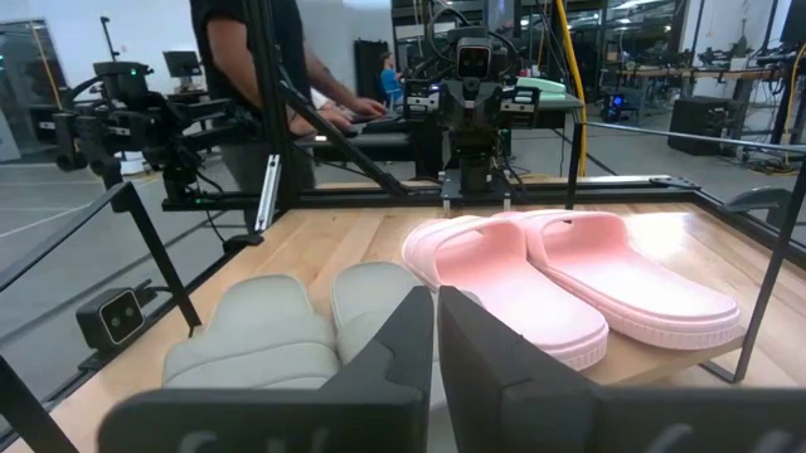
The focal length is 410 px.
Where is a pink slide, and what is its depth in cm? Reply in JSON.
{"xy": [661, 308], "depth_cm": 28.4}
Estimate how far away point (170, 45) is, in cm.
536.6
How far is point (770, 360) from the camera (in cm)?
33.6
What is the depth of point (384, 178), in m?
0.78
